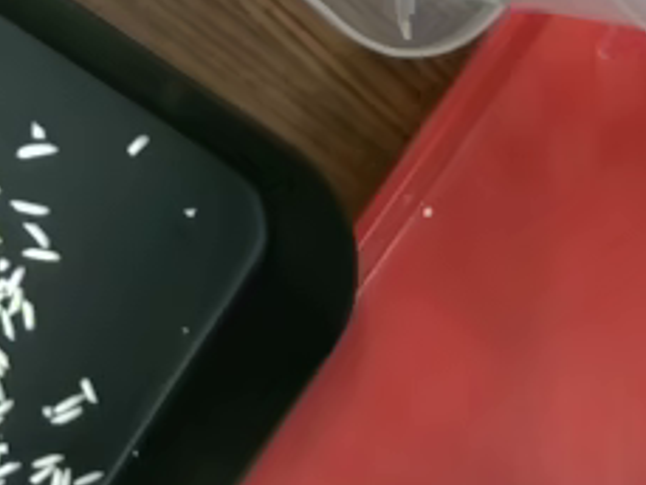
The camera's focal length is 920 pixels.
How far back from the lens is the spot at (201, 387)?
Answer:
approx. 19.7 cm
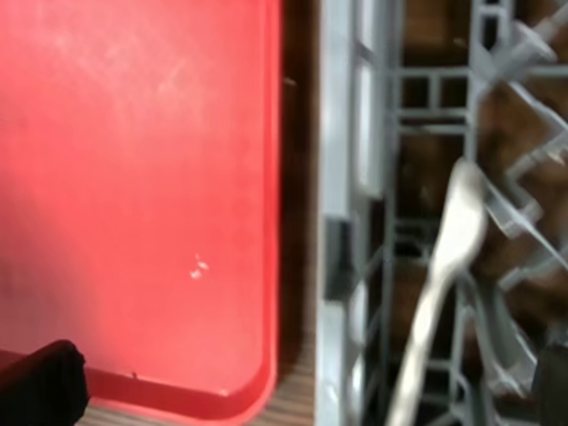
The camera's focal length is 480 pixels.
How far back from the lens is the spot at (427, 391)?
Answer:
approx. 24.0 cm
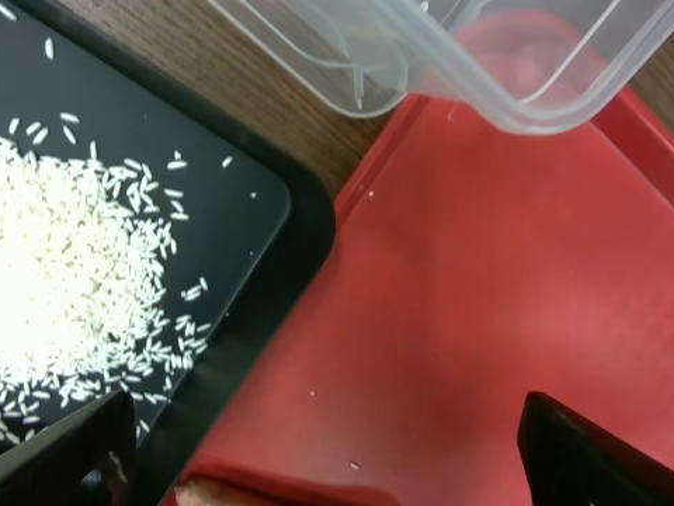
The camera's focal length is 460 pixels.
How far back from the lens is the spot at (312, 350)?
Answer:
approx. 21.8 cm
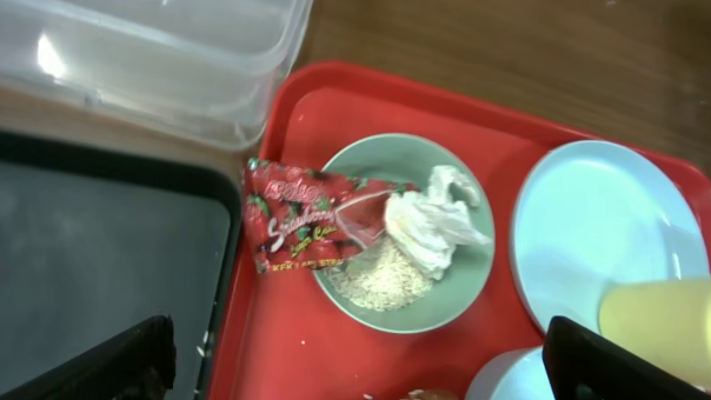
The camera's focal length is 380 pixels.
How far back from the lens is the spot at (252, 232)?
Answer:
approx. 18.0 cm
